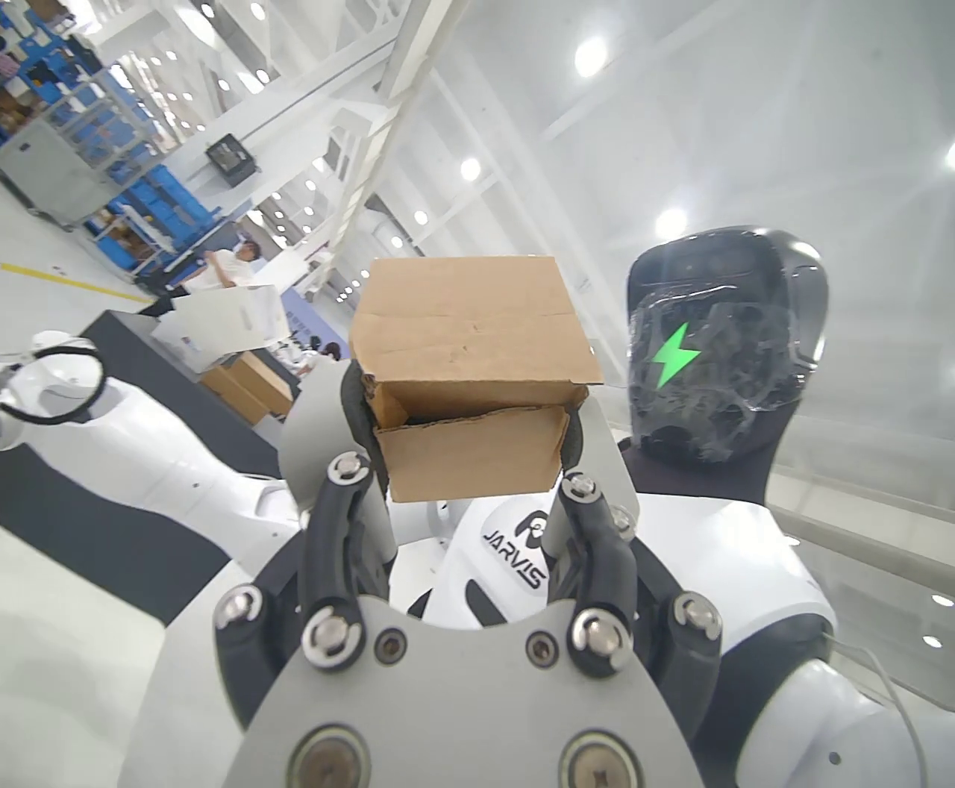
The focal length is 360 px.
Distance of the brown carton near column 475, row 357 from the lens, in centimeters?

Approximately 11.3cm.

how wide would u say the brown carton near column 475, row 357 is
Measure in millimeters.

It measures about 72mm.

